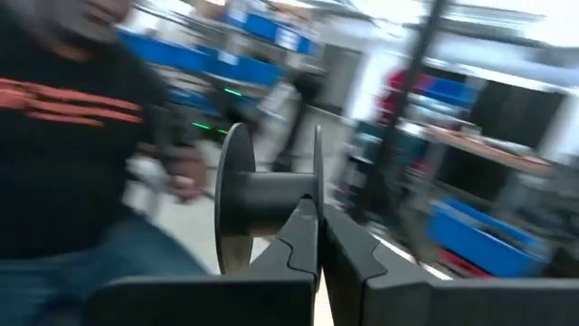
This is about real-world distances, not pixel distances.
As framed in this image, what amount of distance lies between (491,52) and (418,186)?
6.973ft

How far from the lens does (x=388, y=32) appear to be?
359.7 centimetres

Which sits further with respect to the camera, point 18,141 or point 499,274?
point 499,274

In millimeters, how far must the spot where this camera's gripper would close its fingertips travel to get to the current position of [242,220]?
33

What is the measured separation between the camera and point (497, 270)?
1644mm

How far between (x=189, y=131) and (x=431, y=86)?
248.1 centimetres

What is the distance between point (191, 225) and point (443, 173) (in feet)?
6.861

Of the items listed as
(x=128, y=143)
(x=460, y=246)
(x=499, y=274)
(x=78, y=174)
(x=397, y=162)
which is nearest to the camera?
(x=78, y=174)

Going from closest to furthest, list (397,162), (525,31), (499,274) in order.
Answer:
1. (499,274)
2. (397,162)
3. (525,31)

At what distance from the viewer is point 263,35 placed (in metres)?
2.805

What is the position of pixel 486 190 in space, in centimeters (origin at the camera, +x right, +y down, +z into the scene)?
(158.3, 21.0, 235.4)

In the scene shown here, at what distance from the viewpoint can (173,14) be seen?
2.528 m

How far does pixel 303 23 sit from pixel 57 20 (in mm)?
3118

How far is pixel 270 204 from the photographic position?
4.65 inches

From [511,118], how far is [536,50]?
1410 mm

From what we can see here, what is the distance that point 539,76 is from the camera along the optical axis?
3136 mm

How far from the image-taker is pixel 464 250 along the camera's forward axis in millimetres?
1757

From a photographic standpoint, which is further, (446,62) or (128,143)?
(446,62)

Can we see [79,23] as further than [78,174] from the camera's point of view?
No

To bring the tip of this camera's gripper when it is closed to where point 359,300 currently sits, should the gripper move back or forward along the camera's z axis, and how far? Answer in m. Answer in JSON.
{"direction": "back", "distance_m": 0.048}

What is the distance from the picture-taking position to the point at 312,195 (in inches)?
4.68

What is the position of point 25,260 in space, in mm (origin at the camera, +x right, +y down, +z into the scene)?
(-517, 186, 565)

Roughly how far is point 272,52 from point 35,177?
8.841ft

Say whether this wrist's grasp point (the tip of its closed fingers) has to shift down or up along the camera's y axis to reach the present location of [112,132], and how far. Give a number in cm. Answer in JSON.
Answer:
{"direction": "up", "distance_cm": 8.3}

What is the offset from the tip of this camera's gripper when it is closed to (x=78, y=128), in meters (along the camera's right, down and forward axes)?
(-0.413, -0.088, 0.439)

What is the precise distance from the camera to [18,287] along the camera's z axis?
547 mm

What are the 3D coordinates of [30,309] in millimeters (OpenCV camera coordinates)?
(-488, 270, 544)
